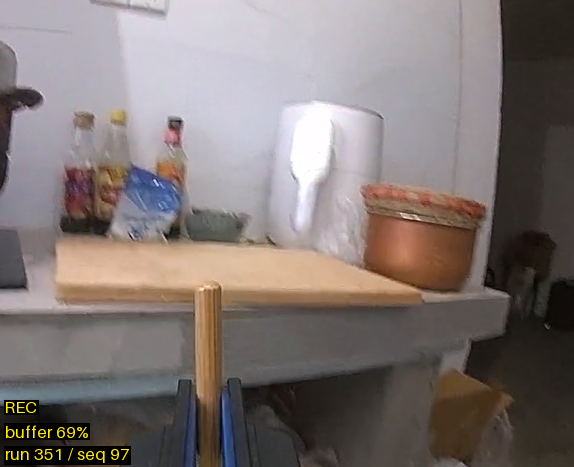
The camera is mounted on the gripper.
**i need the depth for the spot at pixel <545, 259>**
Maybe 4468 mm.

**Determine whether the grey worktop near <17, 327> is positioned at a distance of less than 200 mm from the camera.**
no

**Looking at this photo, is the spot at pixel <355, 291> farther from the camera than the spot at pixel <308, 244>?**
no

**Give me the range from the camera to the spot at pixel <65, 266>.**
About 505 mm from the camera.

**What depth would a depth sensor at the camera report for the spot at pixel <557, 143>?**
I'd say 4437 mm.

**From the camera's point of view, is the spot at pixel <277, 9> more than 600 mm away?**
yes

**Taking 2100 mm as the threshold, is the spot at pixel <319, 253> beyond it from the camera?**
no

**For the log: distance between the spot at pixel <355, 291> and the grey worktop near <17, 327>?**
Estimated: 379 mm.

